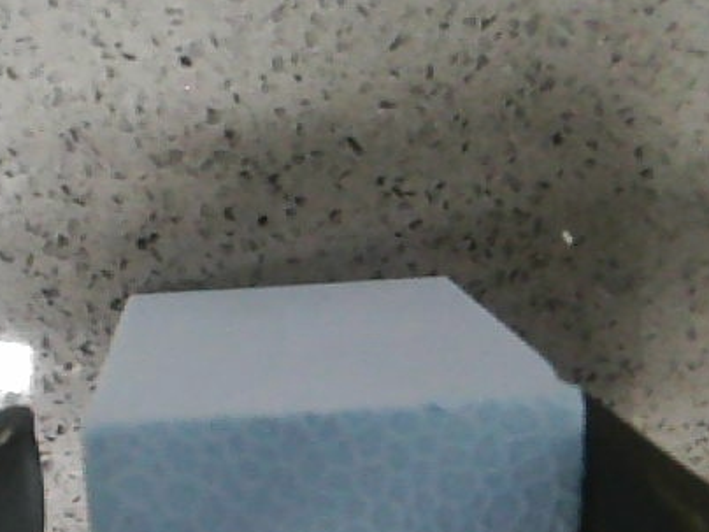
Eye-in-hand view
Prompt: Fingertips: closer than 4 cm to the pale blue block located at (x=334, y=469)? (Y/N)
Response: Y

